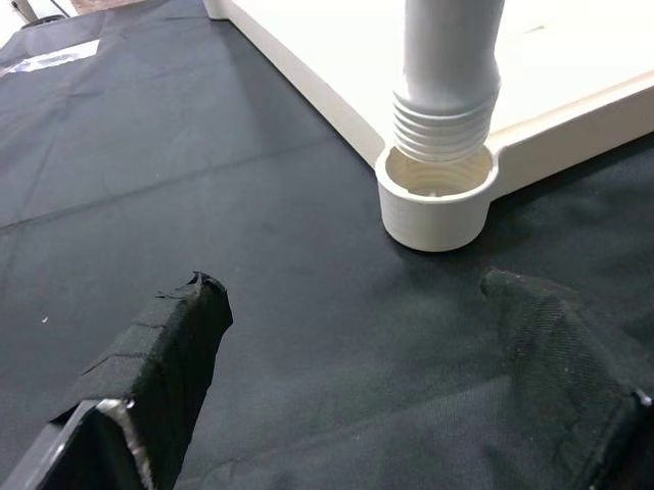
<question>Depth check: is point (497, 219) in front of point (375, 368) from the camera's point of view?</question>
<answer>Nope</answer>
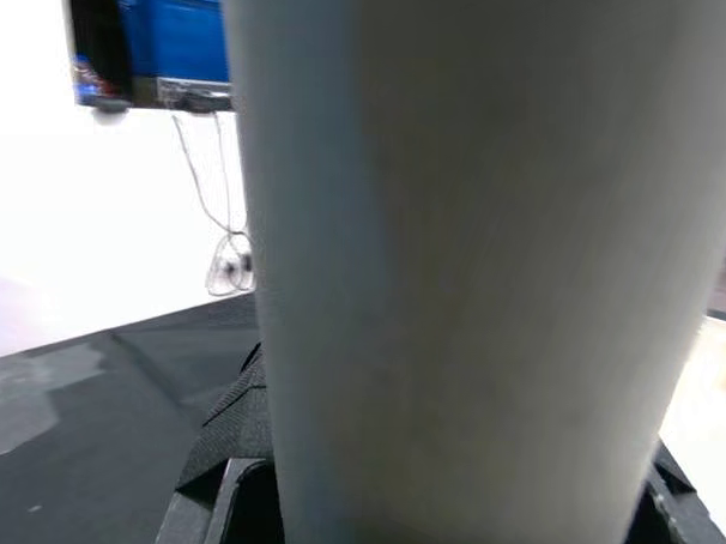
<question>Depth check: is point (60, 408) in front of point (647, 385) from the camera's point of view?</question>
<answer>Nope</answer>
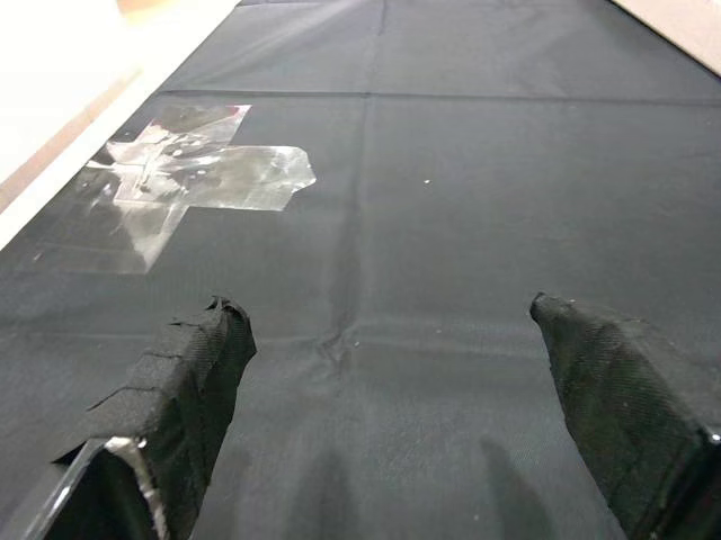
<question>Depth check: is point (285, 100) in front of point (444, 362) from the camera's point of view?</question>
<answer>Nope</answer>
